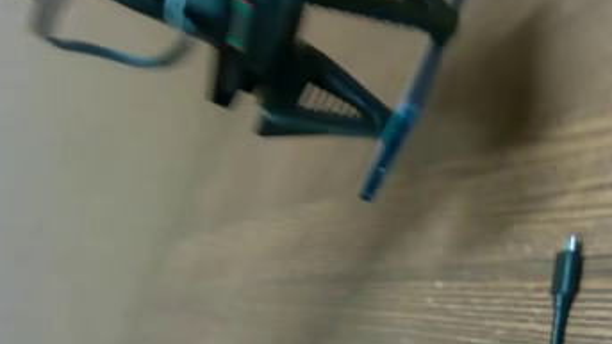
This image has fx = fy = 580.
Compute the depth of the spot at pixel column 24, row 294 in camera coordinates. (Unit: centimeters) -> Approximately 91.3 cm.
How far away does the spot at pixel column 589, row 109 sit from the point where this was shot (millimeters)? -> It's 281 mm away.
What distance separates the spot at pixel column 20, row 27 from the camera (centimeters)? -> About 99.9 cm from the camera.
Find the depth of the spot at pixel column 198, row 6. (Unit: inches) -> The camera is 11.0 in from the spot at pixel column 198, row 6.
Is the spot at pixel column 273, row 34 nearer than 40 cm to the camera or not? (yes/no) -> Yes.
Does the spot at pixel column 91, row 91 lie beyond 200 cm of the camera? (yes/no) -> No.
